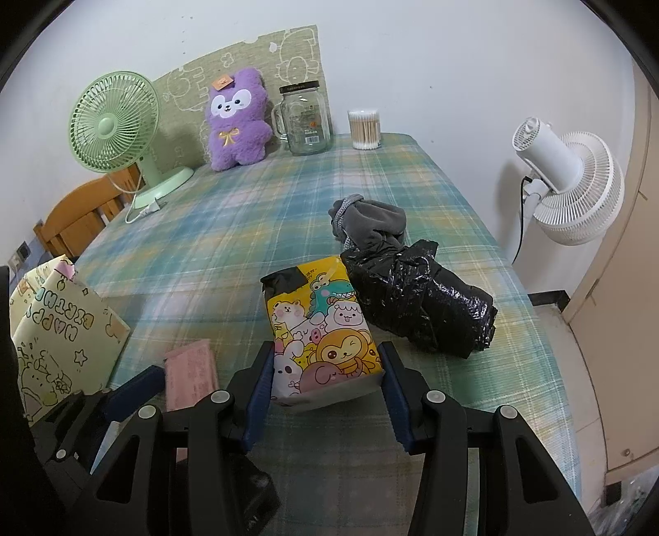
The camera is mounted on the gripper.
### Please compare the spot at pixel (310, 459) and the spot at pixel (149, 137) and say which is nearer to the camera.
the spot at pixel (310, 459)

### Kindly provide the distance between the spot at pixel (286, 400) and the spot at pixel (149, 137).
about 21.0 inches

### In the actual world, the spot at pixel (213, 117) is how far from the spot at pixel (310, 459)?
about 22.0 inches

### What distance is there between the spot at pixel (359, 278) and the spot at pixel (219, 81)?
about 21.2 inches

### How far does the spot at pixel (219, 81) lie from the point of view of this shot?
about 14.6 inches

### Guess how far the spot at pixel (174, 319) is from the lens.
about 7.3 inches

